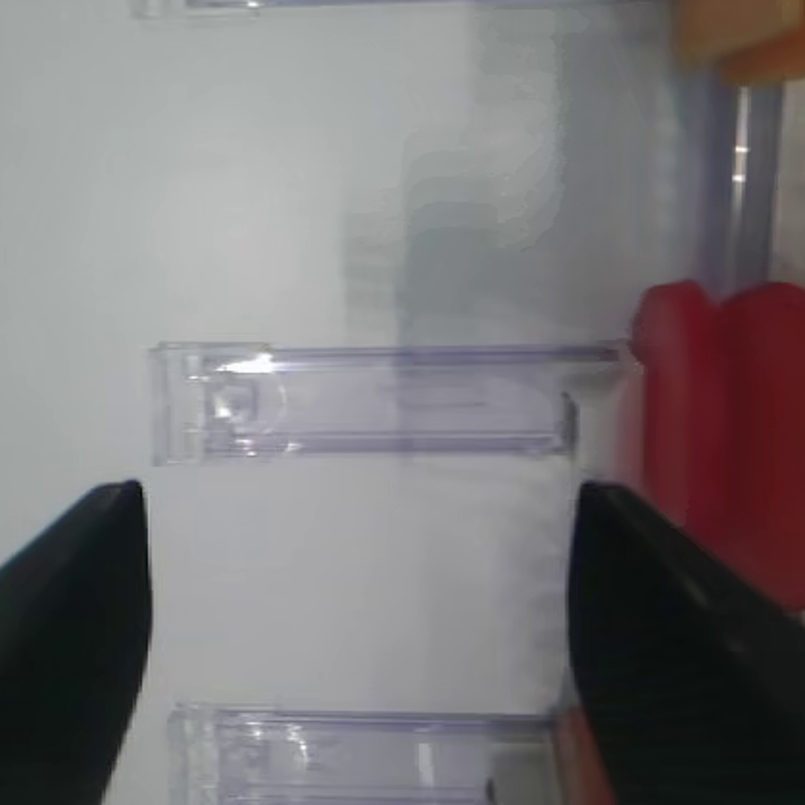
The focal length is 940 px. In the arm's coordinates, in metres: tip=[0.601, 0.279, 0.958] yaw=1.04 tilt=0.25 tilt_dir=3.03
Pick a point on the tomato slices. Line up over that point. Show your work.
Tomato slices: at (767, 439)
Going straight down, the gripper lands at: (409, 306)
Error right in the picture ~ 0.082 m
Error up in the picture ~ -0.017 m
Picture right, in the arm's axes = (cos(yaw), sin(yaw)) = (cos(1.04), sin(1.04)) = (0.506, 0.862)
Picture up, in the arm's axes = (-sin(yaw), cos(yaw)) = (-0.862, 0.506)
Move = error right * picture right + error up * picture up = 0.082 * (0.506, 0.862) + (-0.017) * (-0.862, 0.506) = (0.056, 0.062) m
Target = tip + move = (0.601, 0.279) + (0.056, 0.062) = (0.657, 0.341) m
Distance to move = sqrt(0.056**2 + 0.062**2) = 0.084 m
Lined up before the move (within 0.02 m)? 0.084 >= 0.02, so no
